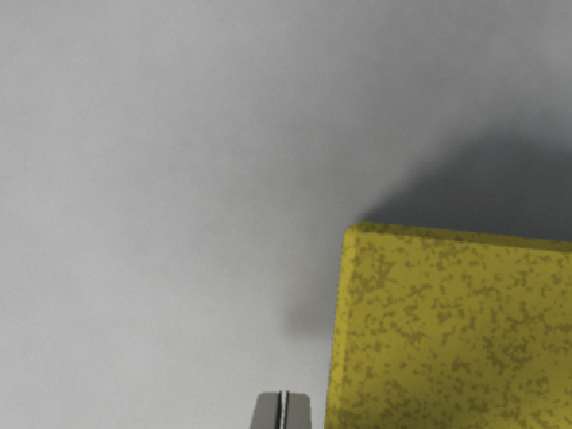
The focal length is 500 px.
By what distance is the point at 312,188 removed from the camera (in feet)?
0.433

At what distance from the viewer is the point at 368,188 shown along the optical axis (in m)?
0.130

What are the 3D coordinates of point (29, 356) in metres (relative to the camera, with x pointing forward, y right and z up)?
(0.138, -0.070, -0.039)

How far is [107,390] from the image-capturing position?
0.136 m

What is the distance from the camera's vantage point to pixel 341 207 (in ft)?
0.430

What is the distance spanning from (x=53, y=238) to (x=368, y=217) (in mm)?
86

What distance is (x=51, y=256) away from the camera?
13.9cm

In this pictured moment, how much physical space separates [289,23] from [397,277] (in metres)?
0.077

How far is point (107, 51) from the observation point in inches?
5.46

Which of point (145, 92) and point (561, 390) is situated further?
point (145, 92)

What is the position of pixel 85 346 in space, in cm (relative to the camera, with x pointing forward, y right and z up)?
(13.7, -5.4, -3.6)

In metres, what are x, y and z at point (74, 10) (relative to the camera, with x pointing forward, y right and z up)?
(0.140, -0.058, 0.056)

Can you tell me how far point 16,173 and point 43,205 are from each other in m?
0.012

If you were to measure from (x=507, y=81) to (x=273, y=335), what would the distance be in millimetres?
89

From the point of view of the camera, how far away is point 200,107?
0.136 metres

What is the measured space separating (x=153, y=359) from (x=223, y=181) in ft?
0.168

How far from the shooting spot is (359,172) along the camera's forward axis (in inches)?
5.15

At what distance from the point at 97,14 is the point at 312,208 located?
0.261 feet

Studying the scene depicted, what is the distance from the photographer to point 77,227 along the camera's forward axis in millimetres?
138
